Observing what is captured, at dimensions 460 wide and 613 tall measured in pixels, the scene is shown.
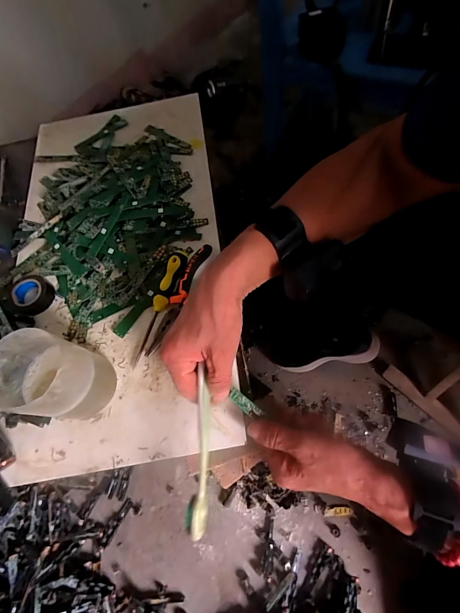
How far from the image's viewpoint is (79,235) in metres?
0.433

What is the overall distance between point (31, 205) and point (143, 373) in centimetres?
34.0

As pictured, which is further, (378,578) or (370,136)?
(378,578)

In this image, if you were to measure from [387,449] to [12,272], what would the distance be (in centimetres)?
76.5

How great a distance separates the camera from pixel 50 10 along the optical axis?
92.7cm

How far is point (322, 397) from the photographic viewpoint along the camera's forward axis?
2.350ft

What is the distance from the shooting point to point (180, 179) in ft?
1.566

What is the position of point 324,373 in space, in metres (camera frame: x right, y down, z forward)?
(0.240, 0.169, 0.736)

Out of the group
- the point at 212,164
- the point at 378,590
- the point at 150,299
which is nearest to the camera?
the point at 150,299

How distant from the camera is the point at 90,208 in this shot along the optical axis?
0.439 m

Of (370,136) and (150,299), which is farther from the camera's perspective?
(150,299)

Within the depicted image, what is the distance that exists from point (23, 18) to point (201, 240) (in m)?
0.986

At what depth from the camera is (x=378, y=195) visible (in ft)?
0.930

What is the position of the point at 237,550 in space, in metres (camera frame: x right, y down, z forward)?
(0.020, 0.506, 0.622)

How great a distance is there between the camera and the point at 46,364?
0.333m

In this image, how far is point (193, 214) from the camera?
45.2 centimetres

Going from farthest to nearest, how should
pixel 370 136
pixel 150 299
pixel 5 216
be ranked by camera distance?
pixel 5 216 > pixel 150 299 > pixel 370 136

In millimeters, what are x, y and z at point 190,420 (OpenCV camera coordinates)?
(-40, 125, 334)

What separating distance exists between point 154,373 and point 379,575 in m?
0.633

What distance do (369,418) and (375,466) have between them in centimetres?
48.1

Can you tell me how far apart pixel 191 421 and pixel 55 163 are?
18.78 inches

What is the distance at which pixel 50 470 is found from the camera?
335mm

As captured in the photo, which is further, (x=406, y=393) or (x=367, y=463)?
(x=406, y=393)
